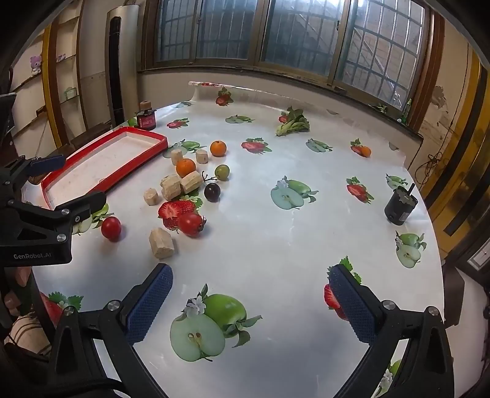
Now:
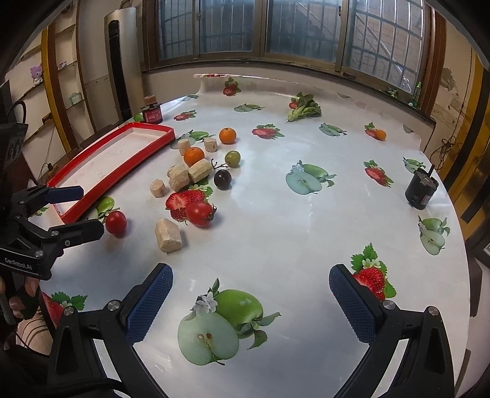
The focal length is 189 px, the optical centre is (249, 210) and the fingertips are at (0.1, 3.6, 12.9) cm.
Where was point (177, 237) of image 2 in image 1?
[170, 245]
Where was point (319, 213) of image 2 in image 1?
[301, 227]
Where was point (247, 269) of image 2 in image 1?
[233, 277]
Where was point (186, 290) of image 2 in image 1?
[178, 294]
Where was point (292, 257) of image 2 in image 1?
[274, 268]
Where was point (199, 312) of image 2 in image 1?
[190, 313]
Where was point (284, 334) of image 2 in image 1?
[266, 335]
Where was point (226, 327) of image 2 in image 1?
[213, 327]
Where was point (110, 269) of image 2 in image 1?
[105, 272]
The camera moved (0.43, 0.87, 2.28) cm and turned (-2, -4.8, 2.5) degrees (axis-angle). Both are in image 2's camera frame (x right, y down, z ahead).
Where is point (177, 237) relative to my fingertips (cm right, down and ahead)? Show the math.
In image 1: (170, 245)
Lens distortion: too large to triangulate
Depth by eye ≈ 19.5 cm
Right of the camera ≈ -7.9 cm
Down from the camera ≈ 3.0 cm
From the fingertips = (right, down, depth) − fingertips = (-7.9, 3.0, 19.5) − (0.1, 3.6, 12.9) = (-8.0, -0.6, 6.6) cm
Would the fingertips close on that exact spot? no
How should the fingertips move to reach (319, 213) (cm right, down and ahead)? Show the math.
In image 1: (301, 227)
Lens distortion: small
Without the rotation = (301, 227) rotated by (2, 4.8, -2.5) degrees = (319, 218)
Shift in y = 218 − 213 = 5 px, too small to triangulate
Depth by eye ≈ 25.2 cm
Right of the camera ≈ 9.8 cm
Down from the camera ≈ 0.3 cm
From the fingertips = (right, down, depth) − fingertips = (9.8, 0.3, 25.2) − (0.1, 3.6, 12.9) = (9.7, -3.3, 12.3) cm
Would the fingertips close on that exact spot? no
